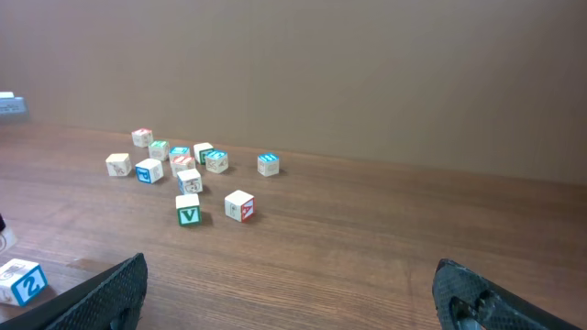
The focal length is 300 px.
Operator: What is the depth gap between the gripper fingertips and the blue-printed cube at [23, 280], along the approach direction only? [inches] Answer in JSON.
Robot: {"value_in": 5.2}
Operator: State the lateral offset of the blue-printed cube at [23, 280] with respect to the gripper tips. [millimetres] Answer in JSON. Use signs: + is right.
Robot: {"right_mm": -250}
